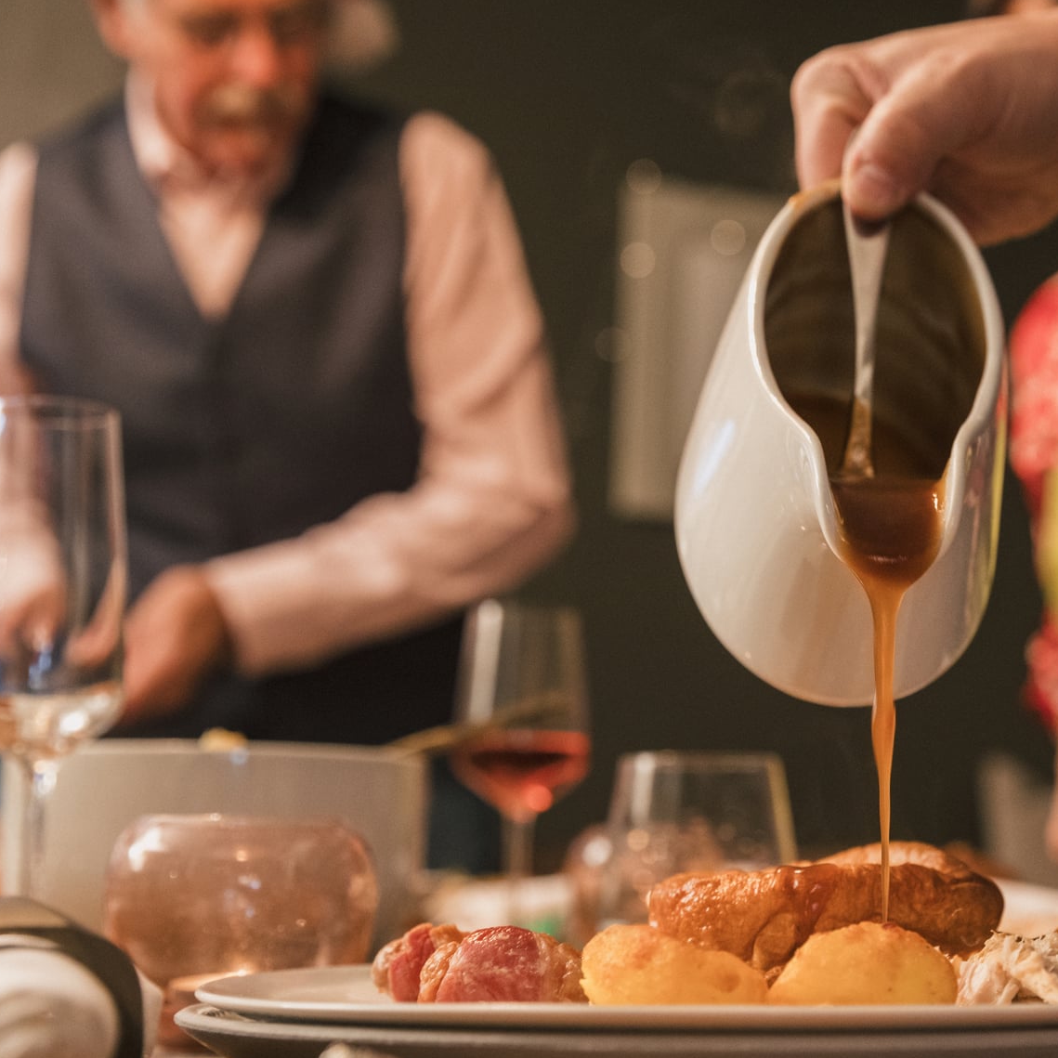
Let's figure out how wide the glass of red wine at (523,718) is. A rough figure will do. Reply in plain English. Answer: 3 in or so.
